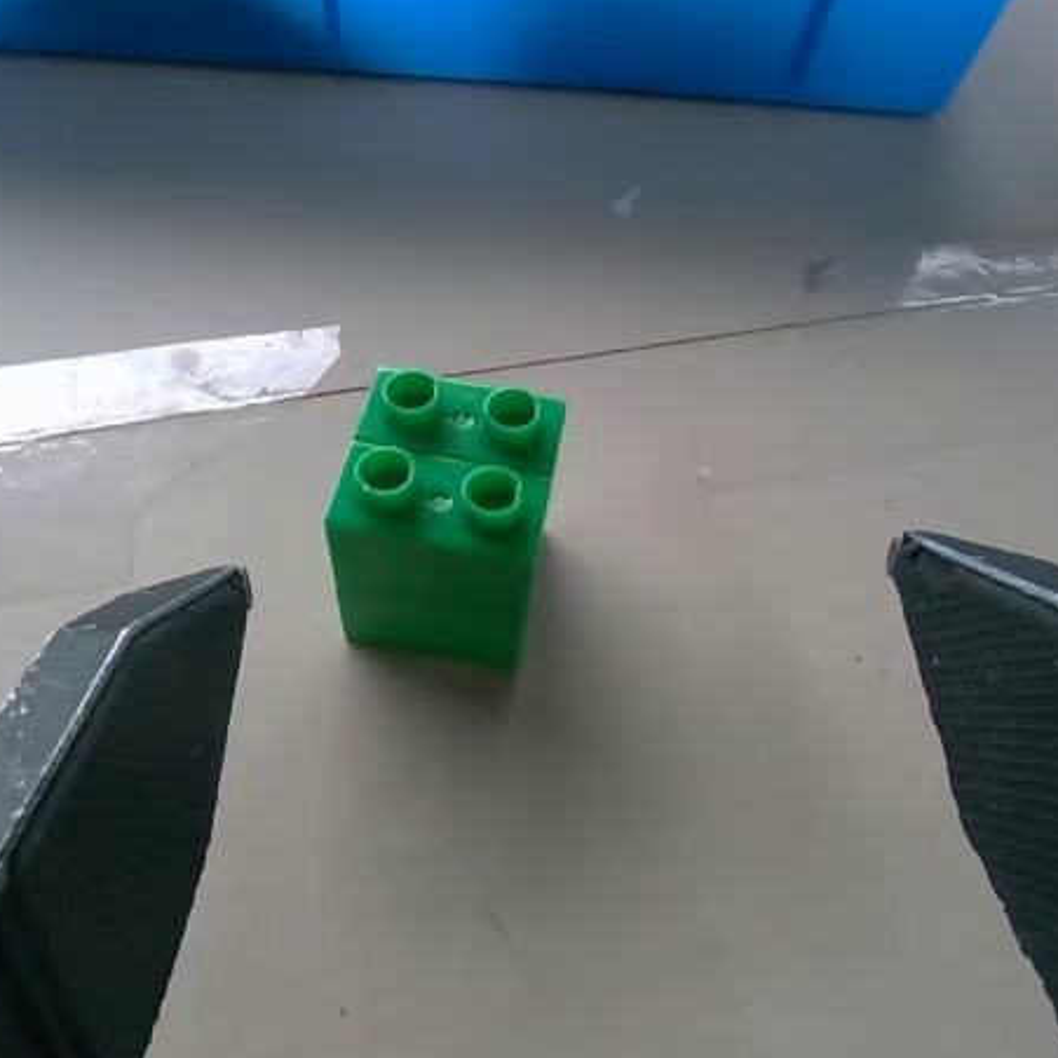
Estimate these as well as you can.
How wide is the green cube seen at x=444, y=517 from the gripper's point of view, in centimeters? The green cube seen at x=444, y=517: about 2.8 centimeters.
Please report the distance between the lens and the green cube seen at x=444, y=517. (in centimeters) It's about 12.4 centimeters away.
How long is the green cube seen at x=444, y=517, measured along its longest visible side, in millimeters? Roughly 44 millimeters.
